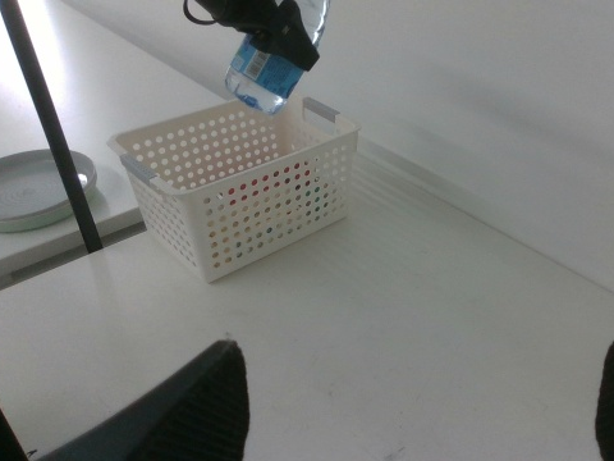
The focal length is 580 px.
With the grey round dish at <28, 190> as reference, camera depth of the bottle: closer.
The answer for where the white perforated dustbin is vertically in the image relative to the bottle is down.
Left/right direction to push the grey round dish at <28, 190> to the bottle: right.
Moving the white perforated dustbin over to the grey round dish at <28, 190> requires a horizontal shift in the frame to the left.
